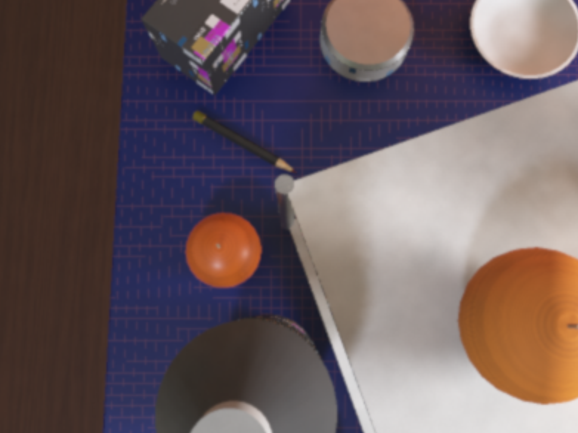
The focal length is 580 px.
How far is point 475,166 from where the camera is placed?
1.192ft

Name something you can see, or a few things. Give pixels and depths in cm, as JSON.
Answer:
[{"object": "box", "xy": [221, 3], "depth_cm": 48.2}, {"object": "can", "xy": [365, 33], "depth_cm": 52.4}, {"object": "pencil", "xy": [240, 141], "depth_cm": 53.6}]

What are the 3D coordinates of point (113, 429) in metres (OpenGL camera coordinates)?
(-0.150, -0.182, -0.508)

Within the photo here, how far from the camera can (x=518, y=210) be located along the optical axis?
1.177 ft

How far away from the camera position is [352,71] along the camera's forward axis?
0.531 metres

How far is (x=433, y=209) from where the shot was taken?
0.359 meters

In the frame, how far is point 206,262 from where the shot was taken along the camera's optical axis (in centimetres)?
47.3

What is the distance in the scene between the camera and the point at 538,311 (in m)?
0.277

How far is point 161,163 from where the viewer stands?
543 millimetres

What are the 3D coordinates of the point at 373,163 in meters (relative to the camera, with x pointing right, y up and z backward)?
(0.053, 0.034, -0.364)

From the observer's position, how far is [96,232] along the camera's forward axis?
4.021 ft
